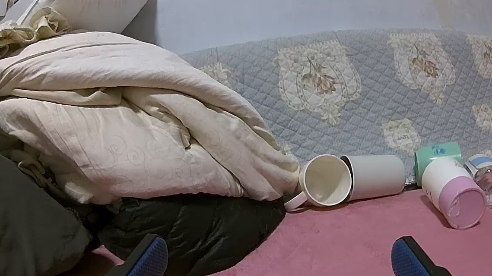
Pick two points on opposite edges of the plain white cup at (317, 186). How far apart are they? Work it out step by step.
Real size ≈ 7.6 cm
Edges: (314, 158), (320, 205)
Size in pixels = √((320 - 314)² + (205 - 158)²) = 47 px
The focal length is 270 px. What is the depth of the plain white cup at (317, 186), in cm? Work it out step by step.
Depth = focal length × real size / size in pixels = 270 × 7.6 / 47 = 43.7 cm
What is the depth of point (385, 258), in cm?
26.2
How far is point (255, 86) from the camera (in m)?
0.59
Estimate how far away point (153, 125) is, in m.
0.30
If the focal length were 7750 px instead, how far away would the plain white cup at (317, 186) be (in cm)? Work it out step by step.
Depth = focal length × real size / size in pixels = 7750 × 7.6 / 47 = 1253.2 cm
